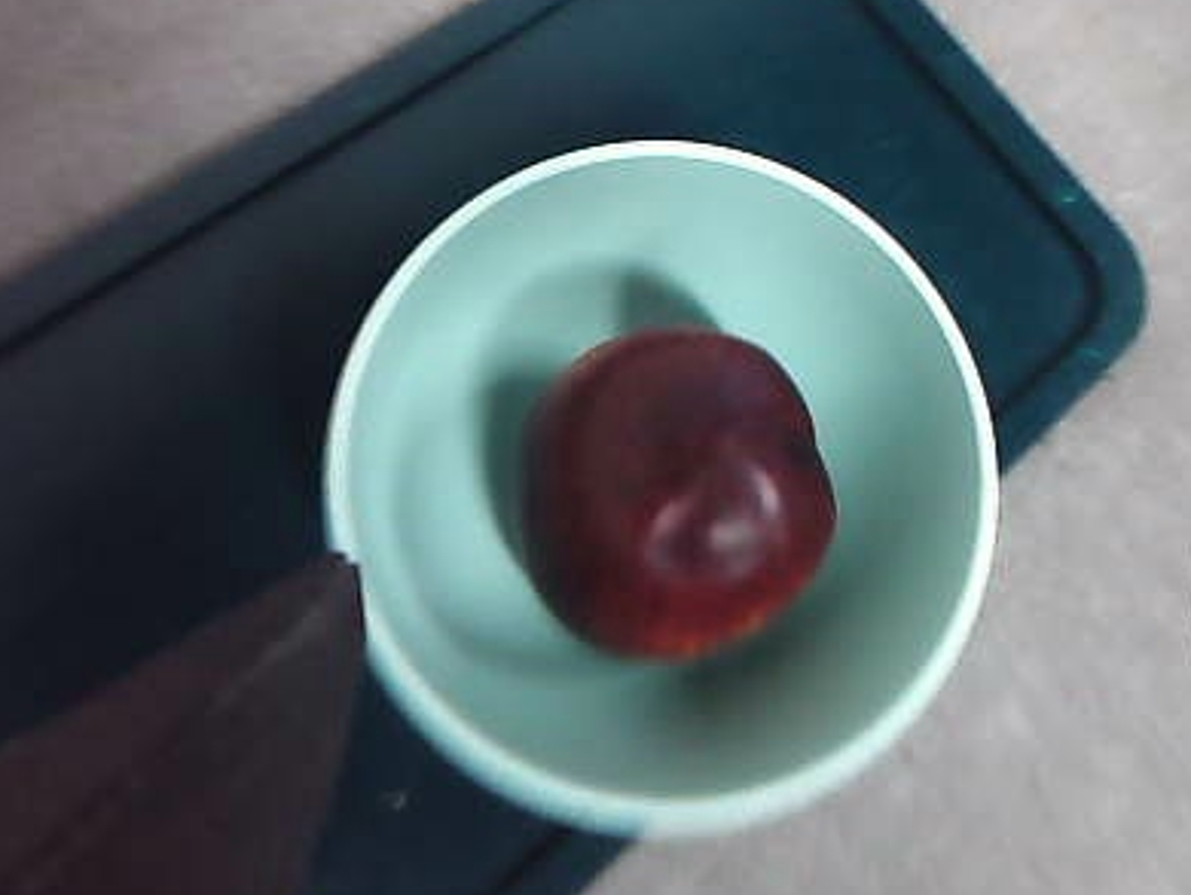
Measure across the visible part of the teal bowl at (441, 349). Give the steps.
Physical span ≈ 12.3 cm
Opposite edges: (547, 163), (781, 816)
Span in the image = √((781 - 547)² + (816 - 163)²) = 694 px
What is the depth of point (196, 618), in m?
0.27
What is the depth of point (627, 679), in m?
0.28
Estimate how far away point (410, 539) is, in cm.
26.8
